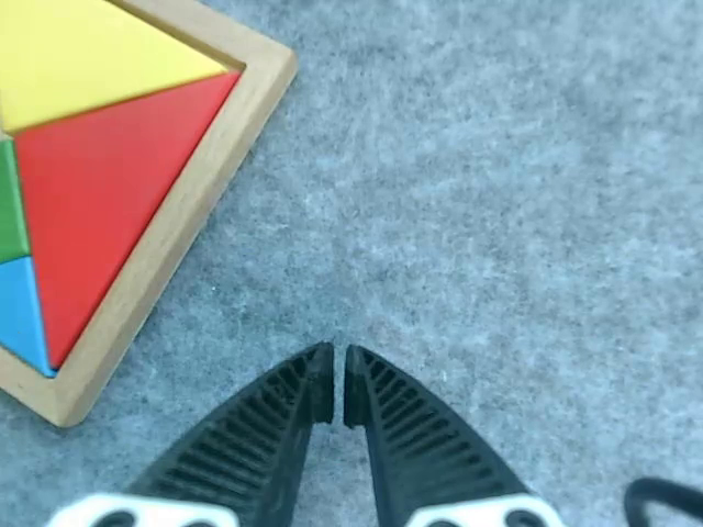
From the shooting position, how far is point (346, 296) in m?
0.140

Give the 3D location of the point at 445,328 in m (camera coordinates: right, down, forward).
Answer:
(0.022, 0.018, 0.137)

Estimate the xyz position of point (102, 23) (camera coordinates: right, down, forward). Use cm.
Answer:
(-7.7, -7.0, 14.5)

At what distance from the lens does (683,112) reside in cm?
14.0

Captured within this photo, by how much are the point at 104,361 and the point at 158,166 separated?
0.183ft

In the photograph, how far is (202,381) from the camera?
0.139 meters

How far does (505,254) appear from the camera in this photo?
138 mm

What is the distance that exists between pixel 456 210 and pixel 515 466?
7.1 cm

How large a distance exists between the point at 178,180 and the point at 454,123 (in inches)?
3.16

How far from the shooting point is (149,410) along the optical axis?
0.139m

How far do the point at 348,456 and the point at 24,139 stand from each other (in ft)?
0.418

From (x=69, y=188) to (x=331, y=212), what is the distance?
73 millimetres

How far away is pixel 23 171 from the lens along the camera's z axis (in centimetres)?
14.0

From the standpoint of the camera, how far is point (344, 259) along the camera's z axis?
0.141 meters

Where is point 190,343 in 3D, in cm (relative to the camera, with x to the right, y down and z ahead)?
(-4.9, 2.2, 14.1)

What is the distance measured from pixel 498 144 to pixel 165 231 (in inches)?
3.83

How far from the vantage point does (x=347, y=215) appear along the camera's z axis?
0.143m

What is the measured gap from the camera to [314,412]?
0.113 metres
